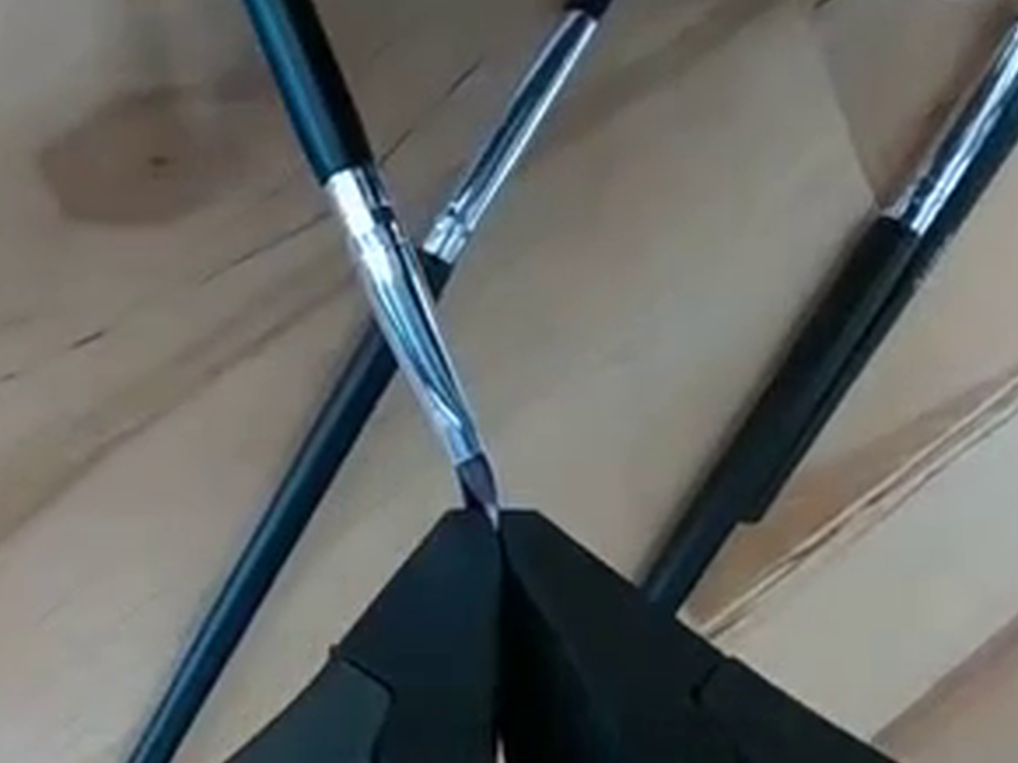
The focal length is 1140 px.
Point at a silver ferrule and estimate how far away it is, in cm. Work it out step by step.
Pixel: (554, 64)
Edge pixels: (434, 257), (586, 18)
Size in the image = √((586 - 434)² + (257 - 18)²) = 283 px
True size ≈ 4.2 cm
Depth = focal length × true size / size in the image = 1140 × 4.2 / 283 = 16.9 cm
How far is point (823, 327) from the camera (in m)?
0.189
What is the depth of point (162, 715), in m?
0.161
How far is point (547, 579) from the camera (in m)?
0.089
